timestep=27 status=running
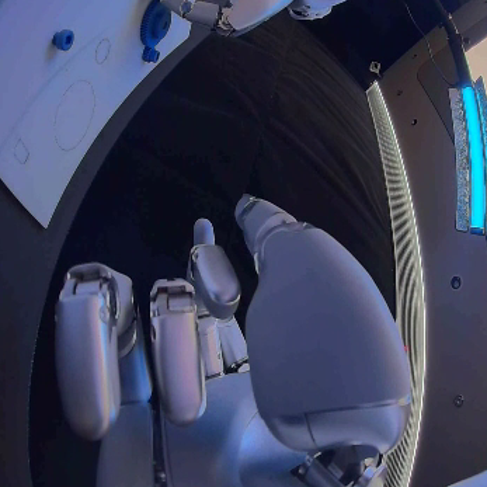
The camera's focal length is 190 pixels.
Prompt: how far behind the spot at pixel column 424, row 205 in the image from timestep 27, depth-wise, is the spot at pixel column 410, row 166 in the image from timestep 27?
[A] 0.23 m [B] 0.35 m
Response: A

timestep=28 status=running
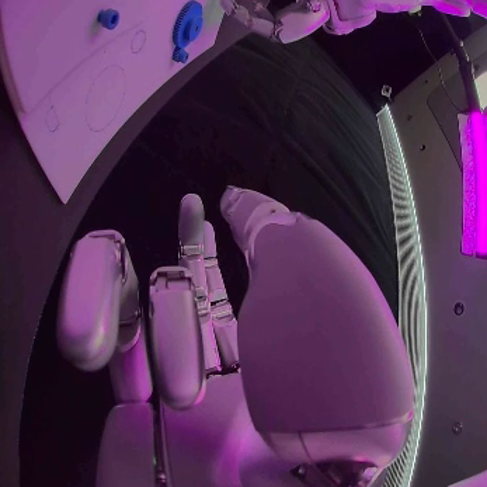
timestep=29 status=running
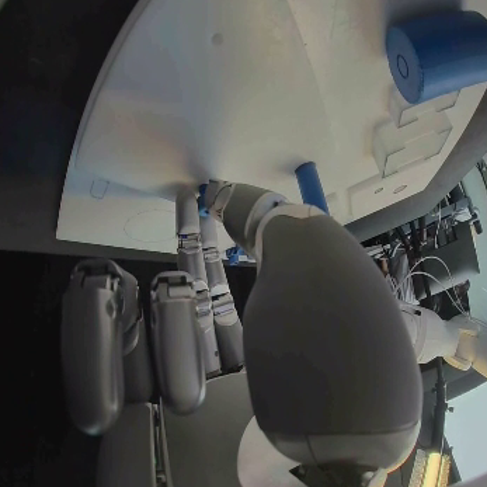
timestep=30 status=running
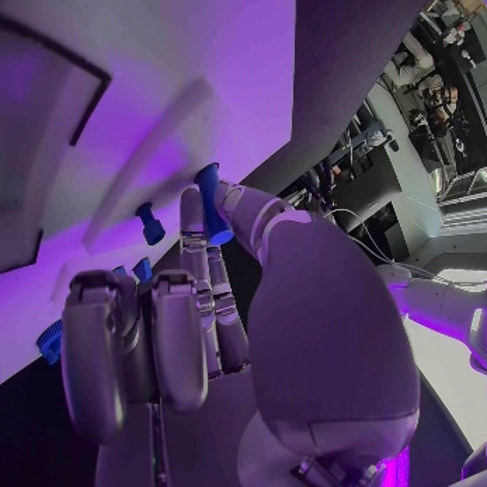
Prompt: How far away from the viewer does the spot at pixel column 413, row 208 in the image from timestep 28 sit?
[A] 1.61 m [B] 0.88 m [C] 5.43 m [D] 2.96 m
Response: A

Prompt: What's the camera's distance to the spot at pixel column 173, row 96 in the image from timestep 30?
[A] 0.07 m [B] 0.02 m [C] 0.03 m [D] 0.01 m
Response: A

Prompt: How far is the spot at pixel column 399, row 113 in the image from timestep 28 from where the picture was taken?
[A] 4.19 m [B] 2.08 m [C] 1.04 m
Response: B

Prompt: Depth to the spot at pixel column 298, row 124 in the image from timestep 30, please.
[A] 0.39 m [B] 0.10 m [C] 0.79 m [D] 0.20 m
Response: D

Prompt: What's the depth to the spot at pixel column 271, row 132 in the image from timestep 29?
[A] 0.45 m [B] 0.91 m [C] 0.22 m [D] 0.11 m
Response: D

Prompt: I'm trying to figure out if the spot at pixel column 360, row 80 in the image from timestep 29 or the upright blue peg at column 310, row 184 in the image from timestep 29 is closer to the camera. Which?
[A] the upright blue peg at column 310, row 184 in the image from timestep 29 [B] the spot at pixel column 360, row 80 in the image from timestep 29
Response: B

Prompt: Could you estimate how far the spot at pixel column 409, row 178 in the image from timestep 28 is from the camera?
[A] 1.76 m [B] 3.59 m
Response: A

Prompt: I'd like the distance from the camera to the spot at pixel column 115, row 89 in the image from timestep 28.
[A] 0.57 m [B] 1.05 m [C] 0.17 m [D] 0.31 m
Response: C

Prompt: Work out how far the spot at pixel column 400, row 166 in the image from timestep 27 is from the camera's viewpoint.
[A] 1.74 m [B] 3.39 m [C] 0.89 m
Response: A

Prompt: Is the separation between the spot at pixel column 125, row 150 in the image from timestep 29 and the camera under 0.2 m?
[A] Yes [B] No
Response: A

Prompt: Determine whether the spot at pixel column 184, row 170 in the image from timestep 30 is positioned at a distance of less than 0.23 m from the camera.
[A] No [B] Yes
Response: B

